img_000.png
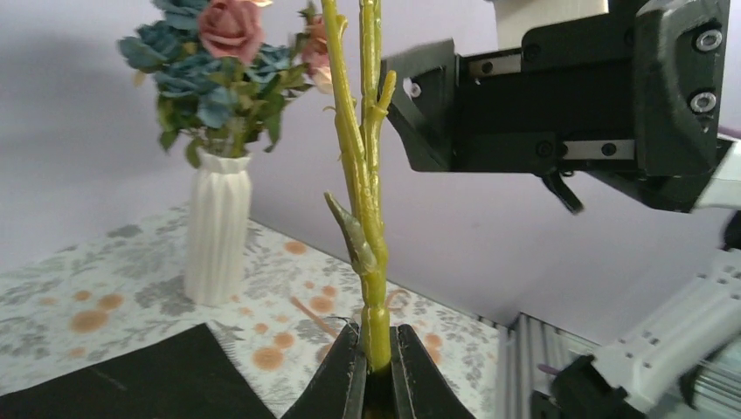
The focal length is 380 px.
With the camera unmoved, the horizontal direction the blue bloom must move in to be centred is right.
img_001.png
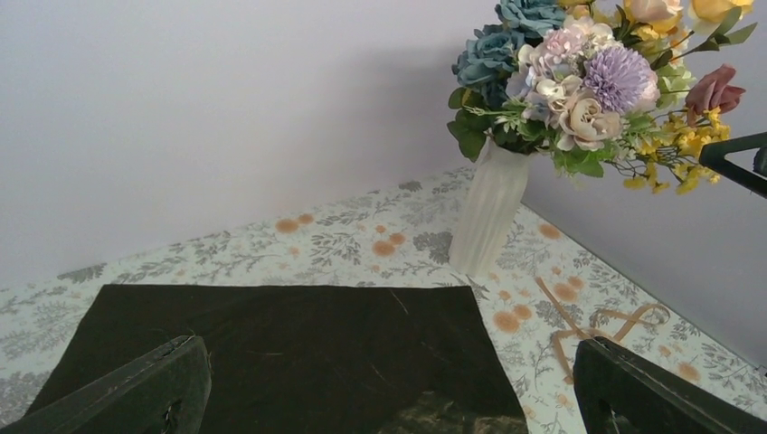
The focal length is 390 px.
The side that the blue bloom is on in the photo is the right.
